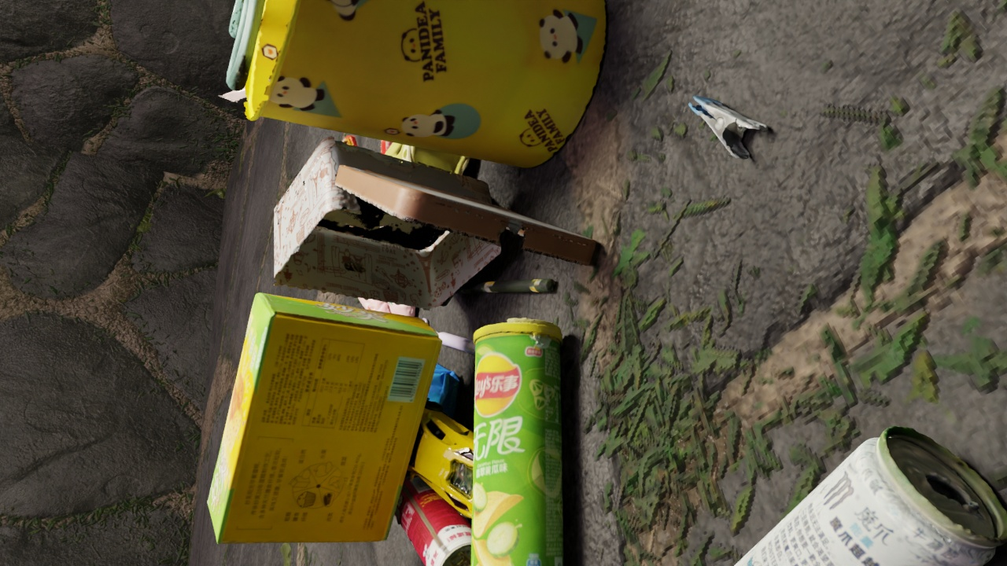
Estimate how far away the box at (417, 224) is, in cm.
61.4
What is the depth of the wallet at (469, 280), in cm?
76.6
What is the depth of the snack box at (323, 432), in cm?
64.8
